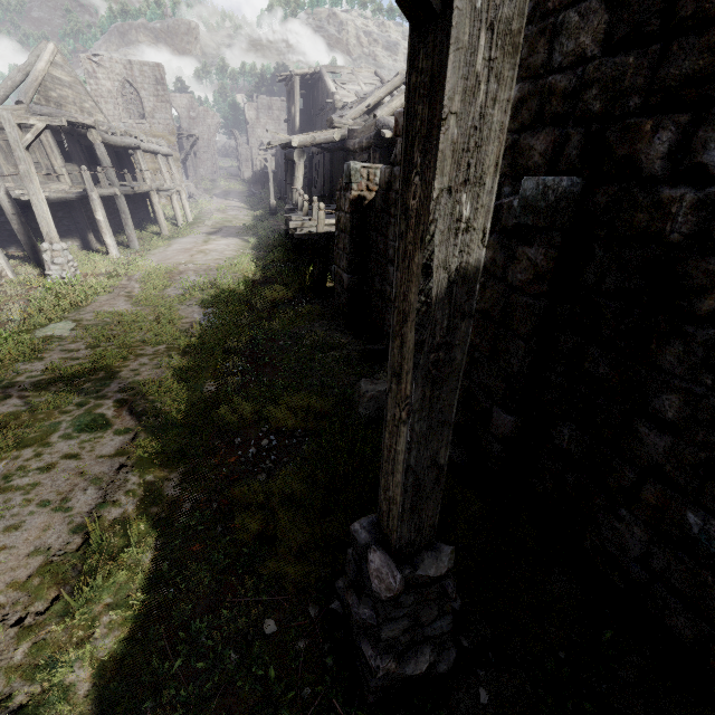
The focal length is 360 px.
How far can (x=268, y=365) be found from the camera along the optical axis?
278 inches

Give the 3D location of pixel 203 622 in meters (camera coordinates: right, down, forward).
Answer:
(-1.31, 2.27, 3.05)

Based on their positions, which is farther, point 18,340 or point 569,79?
point 18,340

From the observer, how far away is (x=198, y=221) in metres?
27.2

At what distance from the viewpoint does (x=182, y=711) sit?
2525 mm

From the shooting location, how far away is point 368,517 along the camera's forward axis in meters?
2.55

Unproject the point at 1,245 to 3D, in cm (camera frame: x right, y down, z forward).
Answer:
(-1683, -531, 1691)

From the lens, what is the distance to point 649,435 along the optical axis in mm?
2764

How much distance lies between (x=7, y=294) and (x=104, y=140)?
9.91 metres

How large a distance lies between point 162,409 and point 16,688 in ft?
11.0

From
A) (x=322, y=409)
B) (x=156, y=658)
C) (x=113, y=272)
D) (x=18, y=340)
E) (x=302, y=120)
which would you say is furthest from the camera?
(x=302, y=120)

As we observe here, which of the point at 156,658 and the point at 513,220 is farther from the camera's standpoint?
the point at 513,220

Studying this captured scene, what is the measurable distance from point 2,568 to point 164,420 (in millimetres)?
2198

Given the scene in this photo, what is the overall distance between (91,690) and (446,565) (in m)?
2.69

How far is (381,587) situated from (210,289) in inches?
409

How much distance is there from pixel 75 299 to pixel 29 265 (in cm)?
728

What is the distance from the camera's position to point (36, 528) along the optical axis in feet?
11.8

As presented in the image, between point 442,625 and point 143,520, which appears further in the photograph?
point 143,520

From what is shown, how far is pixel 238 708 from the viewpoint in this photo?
2.57 m

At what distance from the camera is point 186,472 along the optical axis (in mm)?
4547

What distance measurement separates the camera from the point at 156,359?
684 centimetres

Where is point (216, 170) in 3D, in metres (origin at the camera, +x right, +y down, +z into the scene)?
(-21.92, -29.02, 55.44)

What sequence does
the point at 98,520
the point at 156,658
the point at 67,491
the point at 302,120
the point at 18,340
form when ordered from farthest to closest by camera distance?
the point at 302,120
the point at 18,340
the point at 67,491
the point at 98,520
the point at 156,658
